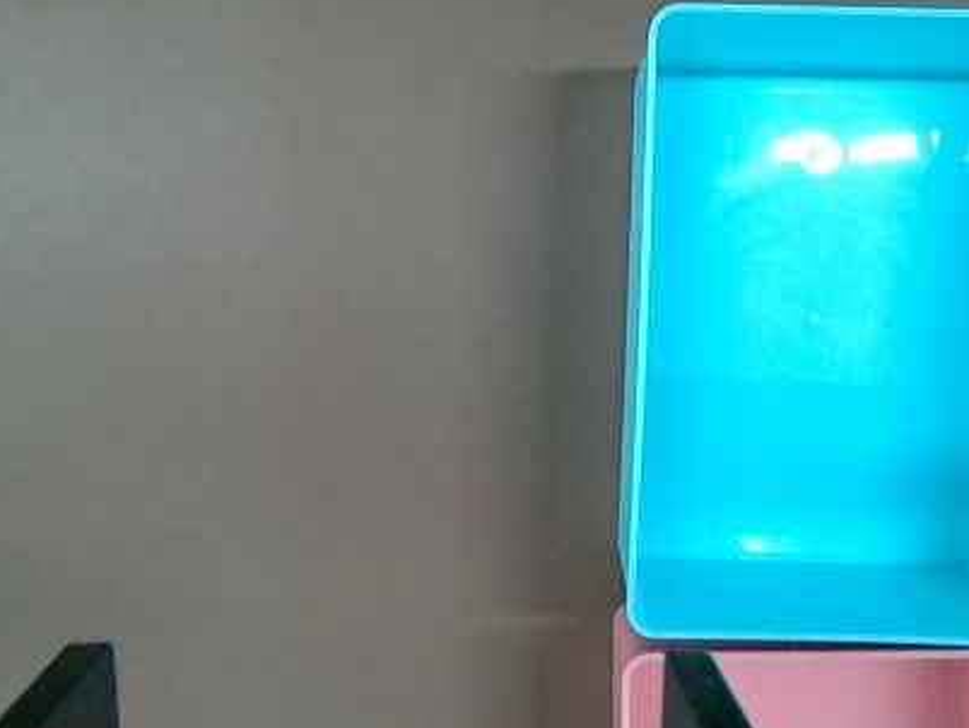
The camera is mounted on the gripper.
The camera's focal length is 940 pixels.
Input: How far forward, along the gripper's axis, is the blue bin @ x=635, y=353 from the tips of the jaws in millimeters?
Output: 347 millimetres
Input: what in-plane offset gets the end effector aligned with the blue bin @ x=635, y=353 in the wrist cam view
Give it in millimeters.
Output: right: 110 millimetres, up: 8 millimetres
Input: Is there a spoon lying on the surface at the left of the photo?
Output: No, that surface is bare.
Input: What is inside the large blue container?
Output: Nothing
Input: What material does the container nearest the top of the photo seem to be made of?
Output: It seems to be made of smooth, shiny plastic.
